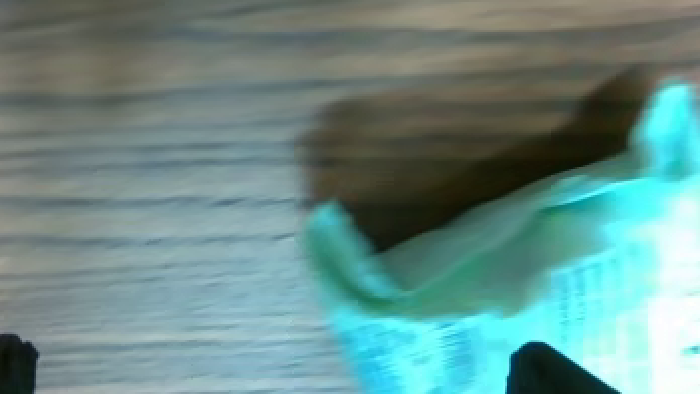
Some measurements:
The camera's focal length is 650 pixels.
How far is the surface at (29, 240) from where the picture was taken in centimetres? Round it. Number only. 13
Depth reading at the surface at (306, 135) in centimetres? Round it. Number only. 12
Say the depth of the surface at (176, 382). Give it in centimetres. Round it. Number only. 15
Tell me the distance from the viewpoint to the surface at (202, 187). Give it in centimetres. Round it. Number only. 13
